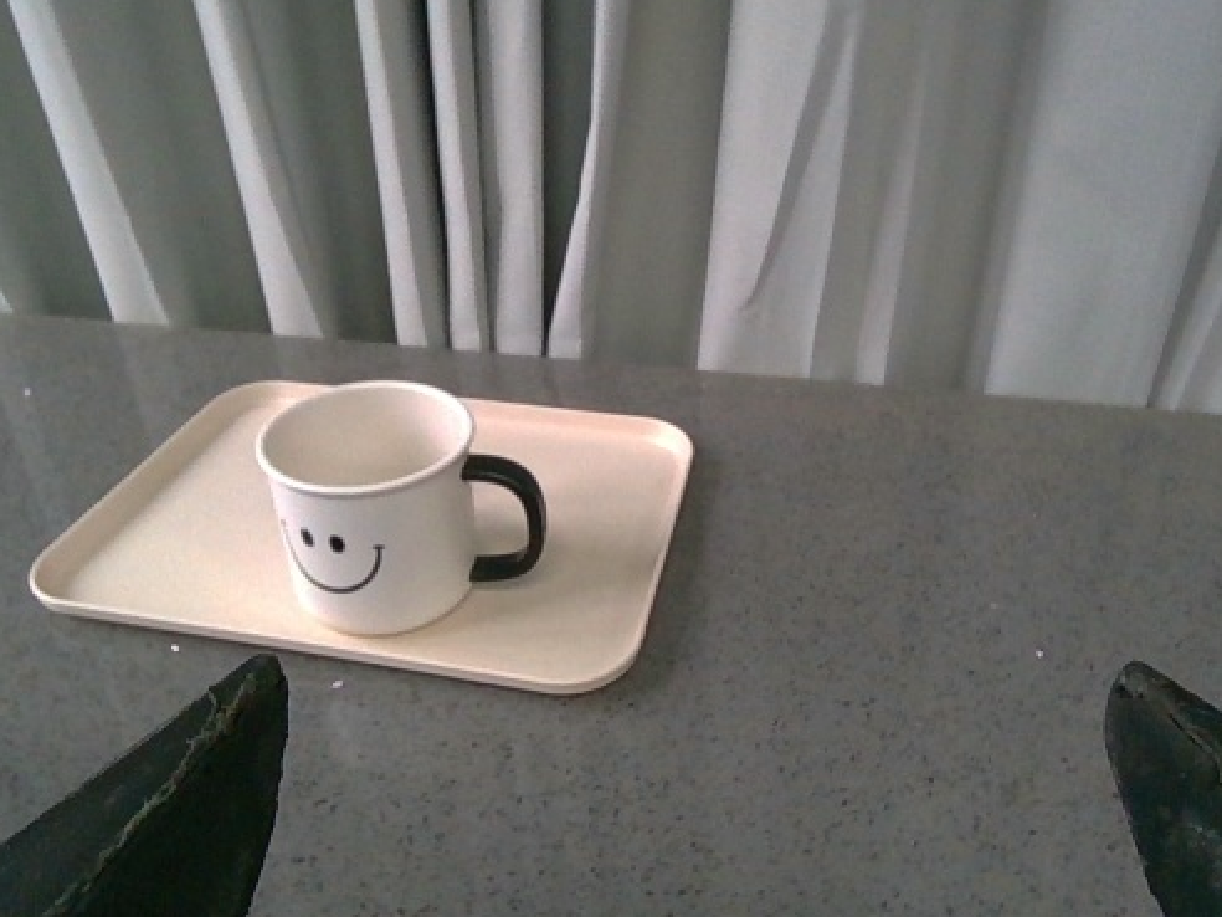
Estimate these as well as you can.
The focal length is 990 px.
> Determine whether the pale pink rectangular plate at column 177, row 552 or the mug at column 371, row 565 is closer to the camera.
The mug
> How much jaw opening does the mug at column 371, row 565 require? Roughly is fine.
Roughly 11 cm
